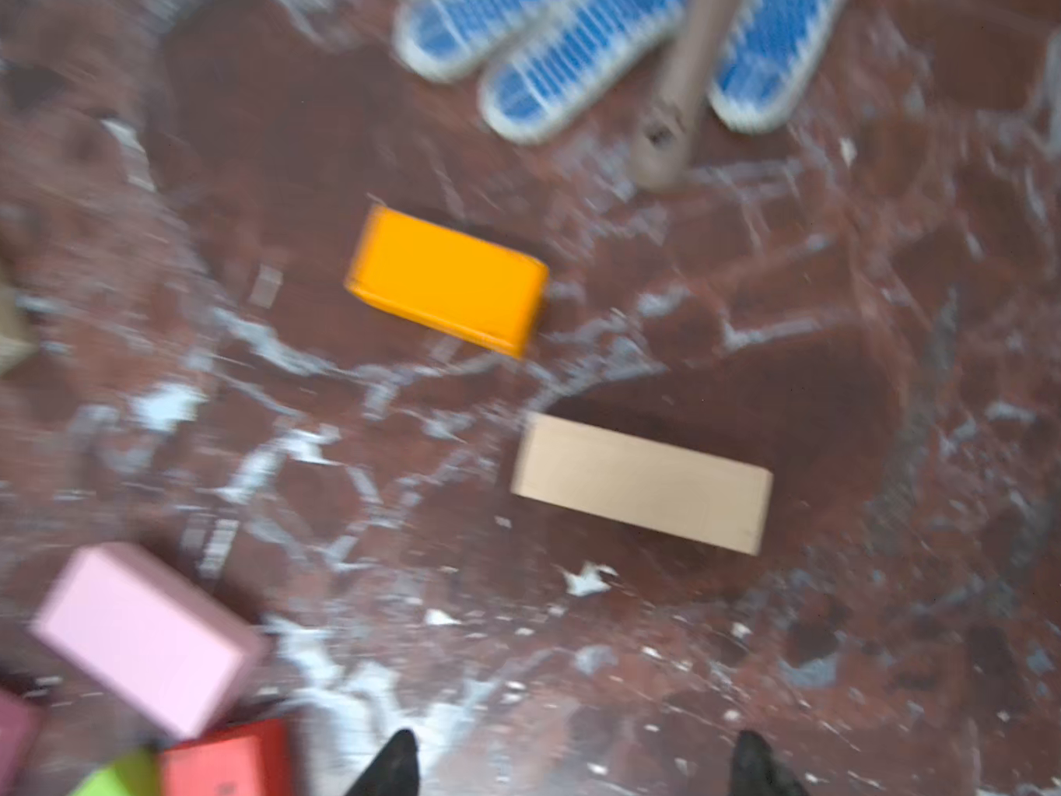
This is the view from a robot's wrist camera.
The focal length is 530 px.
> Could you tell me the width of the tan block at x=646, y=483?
0.024 m
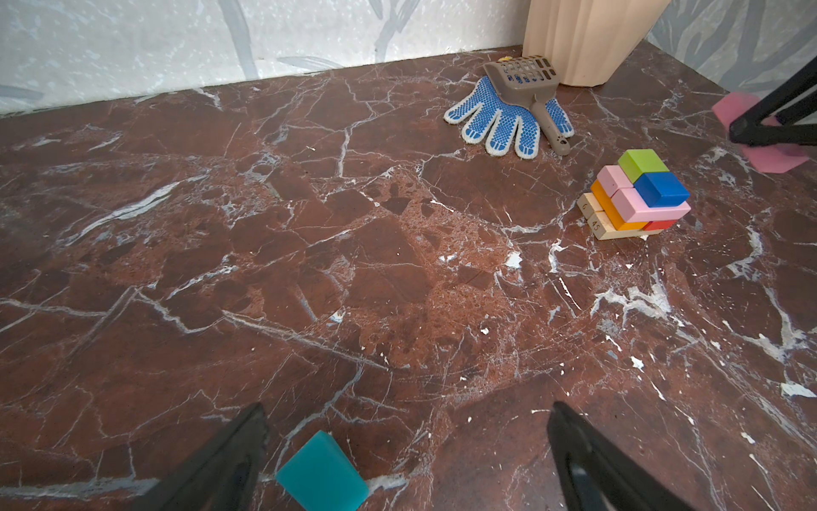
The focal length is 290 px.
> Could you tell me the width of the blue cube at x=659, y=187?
0.037 m
